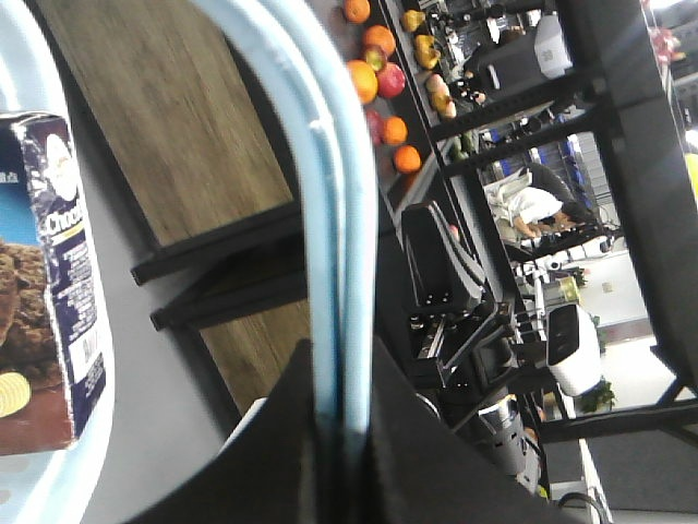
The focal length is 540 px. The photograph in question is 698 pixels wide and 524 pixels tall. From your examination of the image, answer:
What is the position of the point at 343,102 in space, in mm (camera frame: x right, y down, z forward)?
(1, -20, 80)

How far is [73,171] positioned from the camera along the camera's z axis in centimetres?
20.0

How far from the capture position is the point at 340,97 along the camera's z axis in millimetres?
80

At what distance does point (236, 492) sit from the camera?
0.209ft

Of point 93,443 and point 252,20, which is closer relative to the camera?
point 252,20

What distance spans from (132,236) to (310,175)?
1488mm

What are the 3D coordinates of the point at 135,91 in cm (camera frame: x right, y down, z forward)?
(-45.8, -33.6, 123.8)

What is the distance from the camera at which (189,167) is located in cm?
126.5

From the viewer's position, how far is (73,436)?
0.20 m

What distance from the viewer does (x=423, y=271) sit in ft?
1.22

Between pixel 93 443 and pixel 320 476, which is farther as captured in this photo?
pixel 93 443

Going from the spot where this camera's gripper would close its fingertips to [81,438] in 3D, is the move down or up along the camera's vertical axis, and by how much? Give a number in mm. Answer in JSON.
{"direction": "down", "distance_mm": 50}

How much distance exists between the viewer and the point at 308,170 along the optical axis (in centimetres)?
8.1

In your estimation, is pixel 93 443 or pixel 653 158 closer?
pixel 93 443

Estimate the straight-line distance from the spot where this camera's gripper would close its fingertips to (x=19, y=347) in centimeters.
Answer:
15.4

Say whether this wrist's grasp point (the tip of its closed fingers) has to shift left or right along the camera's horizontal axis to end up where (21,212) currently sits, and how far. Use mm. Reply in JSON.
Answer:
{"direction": "left", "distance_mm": 109}

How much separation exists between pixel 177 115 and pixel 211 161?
0.413 feet

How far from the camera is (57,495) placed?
0.24 metres

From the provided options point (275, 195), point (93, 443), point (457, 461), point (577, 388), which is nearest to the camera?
point (457, 461)

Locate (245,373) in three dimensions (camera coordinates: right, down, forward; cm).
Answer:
(-23.5, 35.3, 140.5)

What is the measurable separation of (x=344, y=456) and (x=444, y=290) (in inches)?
11.34

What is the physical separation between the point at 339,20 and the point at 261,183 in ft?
1.77

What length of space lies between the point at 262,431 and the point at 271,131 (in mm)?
1116

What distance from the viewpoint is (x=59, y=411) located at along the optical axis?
19.7 cm

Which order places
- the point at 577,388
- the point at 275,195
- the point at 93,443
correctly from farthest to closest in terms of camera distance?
the point at 275,195 > the point at 577,388 > the point at 93,443

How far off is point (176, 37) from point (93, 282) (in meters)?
1.08

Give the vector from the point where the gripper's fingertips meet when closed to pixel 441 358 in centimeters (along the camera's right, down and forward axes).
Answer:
(7.3, 5.4, 25.7)
